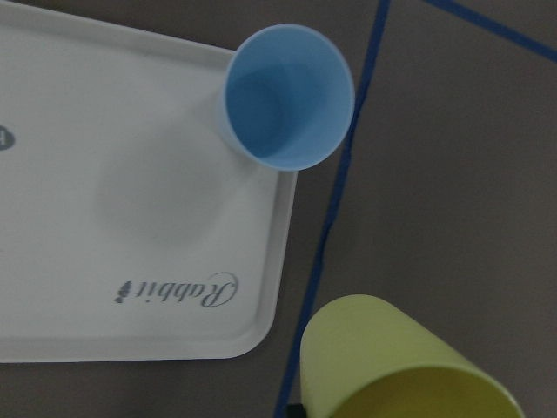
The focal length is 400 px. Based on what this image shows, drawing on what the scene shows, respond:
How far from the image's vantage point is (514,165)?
0.386 metres

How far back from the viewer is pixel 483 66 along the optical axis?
360mm

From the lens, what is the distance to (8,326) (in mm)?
265

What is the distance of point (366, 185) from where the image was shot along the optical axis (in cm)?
33.8

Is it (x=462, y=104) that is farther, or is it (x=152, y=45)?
(x=462, y=104)

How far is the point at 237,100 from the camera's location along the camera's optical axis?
28.9cm

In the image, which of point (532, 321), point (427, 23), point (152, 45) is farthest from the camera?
point (532, 321)

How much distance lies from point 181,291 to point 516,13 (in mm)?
378

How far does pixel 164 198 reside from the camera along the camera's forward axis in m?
0.286

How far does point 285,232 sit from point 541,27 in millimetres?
311

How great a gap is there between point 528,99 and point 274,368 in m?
0.339

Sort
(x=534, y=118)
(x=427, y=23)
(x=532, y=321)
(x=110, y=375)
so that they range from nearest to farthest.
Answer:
(x=110, y=375)
(x=427, y=23)
(x=534, y=118)
(x=532, y=321)

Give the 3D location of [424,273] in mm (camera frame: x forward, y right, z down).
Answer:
(368, 132, 57)

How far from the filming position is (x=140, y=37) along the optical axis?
266mm

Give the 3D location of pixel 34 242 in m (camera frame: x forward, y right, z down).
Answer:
(0.264, -0.160, 0.020)

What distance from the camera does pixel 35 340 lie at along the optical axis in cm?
27.1

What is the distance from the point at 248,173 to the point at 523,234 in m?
0.287

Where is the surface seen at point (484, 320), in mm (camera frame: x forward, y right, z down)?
(399, 202, 107)

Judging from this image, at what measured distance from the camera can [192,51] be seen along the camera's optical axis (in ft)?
0.910

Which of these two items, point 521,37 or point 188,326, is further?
point 521,37

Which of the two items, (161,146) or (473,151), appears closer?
(161,146)

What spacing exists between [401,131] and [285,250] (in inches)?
5.52

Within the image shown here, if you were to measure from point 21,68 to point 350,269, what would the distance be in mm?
276
